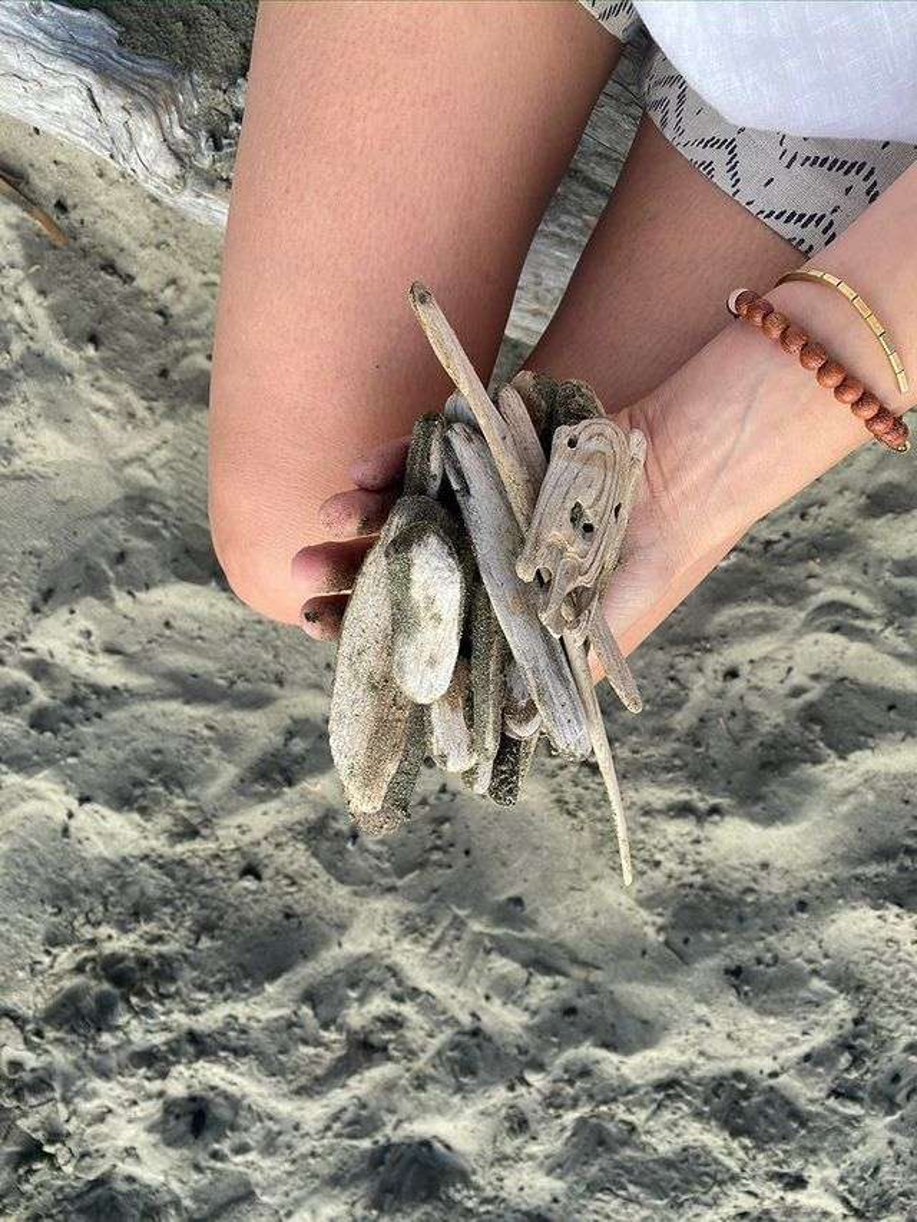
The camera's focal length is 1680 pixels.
[INFO] measured depth of the beaded bracelet located at x=821, y=367: 0.474 m
[INFO] the point at x=166, y=141 vs the point at x=599, y=0 farther: The point at x=166, y=141
[INFO] distance camera to the sand-covered stick located at x=515, y=590: 0.475 m
[INFO] Euclidean distance the sand-covered stick located at x=515, y=590 to the beaded bracelet located at x=821, y=367: 0.107 m
[INFO] the bundle of driftwood z distance from camera: 0.476 m
[INFO] the bundle of driftwood located at x=489, y=593 to the point at x=599, y=0 straight line: 0.181 m
